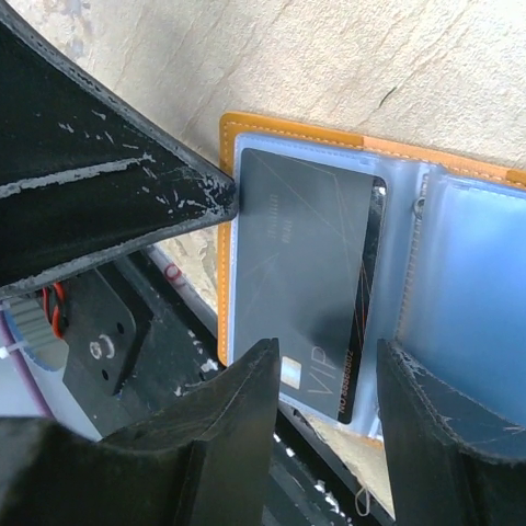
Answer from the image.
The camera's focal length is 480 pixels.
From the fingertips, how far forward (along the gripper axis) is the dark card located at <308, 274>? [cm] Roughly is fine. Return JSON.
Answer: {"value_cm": 2}
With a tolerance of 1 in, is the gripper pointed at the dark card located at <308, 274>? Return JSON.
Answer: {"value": true}
